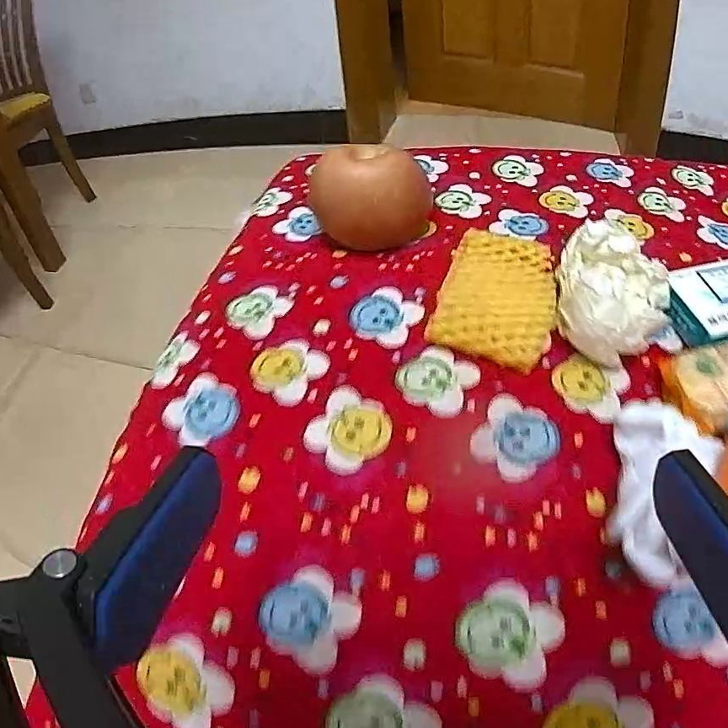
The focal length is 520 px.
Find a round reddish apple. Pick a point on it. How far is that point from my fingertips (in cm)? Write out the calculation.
Where the fingertips would meet: at (439, 438), depth ≈ 13.1 cm
Round reddish apple: at (372, 197), depth ≈ 29.4 cm
Forward = object depth − fingertip depth = 29.4 − 13.1 = 16.3 cm
Right of the fingertips ≈ -3.9 cm
Down from the fingertips ≈ -9.6 cm
Straight-line distance = √(forward² + right² + down²) = √(16.3² + (-3.9)² + (-9.6)²) = 19.3 cm
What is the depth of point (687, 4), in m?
1.141
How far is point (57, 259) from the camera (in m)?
1.242
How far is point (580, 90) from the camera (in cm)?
159.2
